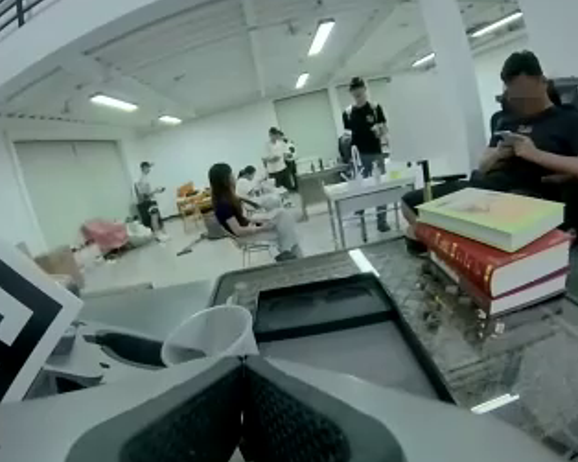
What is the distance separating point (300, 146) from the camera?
553.2cm

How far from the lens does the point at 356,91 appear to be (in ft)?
8.51

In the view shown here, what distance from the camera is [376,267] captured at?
62.2 centimetres

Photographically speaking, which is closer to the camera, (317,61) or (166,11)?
(166,11)

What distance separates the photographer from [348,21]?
11.414 ft

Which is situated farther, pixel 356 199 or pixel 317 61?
pixel 317 61

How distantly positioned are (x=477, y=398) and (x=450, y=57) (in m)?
2.52

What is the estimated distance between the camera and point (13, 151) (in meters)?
2.78

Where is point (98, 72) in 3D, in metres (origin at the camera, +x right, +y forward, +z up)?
(-2.182, 2.512, 1.888)

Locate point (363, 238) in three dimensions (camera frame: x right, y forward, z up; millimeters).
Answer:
(653, 2442, -65)

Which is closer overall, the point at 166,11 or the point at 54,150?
the point at 166,11

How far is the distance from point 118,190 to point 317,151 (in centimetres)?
446.1

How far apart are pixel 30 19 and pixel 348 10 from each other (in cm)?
378.1

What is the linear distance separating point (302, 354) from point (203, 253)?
12.243ft

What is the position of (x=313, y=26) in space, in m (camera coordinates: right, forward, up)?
(0.426, 3.321, 2.779)

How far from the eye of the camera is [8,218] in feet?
8.65

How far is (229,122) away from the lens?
16.765ft

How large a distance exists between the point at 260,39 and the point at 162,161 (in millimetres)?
3089

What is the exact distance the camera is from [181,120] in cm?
498.1

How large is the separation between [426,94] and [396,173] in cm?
187.9

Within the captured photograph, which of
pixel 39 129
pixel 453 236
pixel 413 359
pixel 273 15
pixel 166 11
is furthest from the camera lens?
pixel 39 129

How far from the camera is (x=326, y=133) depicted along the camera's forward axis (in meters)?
5.51

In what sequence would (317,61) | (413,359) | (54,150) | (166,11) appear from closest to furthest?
(413,359)
(166,11)
(54,150)
(317,61)
